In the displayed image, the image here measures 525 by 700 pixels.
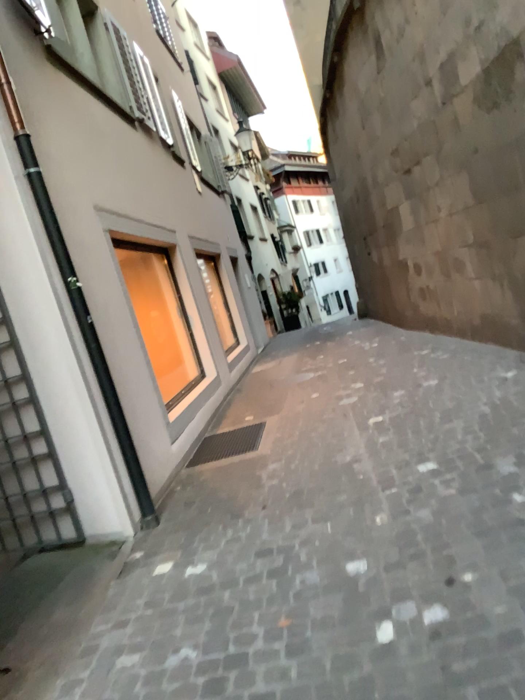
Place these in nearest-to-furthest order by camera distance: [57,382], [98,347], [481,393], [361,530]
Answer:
[361,530] → [57,382] → [98,347] → [481,393]

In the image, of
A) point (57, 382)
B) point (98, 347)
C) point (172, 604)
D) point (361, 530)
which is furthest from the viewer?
point (98, 347)

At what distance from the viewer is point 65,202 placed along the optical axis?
4055 millimetres

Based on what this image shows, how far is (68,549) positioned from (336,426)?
7.37 feet

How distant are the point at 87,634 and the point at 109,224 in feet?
10.8

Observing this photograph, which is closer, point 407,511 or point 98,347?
point 407,511

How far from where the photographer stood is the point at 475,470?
10.2 ft

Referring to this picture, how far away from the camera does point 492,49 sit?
441 cm

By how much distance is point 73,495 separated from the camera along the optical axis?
3.63 metres

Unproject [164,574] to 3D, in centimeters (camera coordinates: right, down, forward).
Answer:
(-50, 119, 295)

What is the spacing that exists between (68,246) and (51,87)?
1.44 m

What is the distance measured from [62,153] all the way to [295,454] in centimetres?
282

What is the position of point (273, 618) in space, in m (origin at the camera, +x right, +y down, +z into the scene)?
(0.05, 1.10, 2.31)

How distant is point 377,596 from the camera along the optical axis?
228cm

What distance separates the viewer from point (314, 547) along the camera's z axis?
2.81 meters

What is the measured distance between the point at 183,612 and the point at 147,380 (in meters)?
2.36

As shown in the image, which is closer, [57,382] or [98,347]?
[57,382]

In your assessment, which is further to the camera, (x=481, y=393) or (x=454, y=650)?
(x=481, y=393)

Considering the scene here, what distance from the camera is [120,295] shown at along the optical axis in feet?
14.9

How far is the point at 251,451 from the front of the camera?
4.82 meters

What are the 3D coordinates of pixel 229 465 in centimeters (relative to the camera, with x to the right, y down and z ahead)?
(-25, 97, 459)

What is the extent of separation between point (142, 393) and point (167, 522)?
1.14 m

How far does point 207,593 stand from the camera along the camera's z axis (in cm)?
264
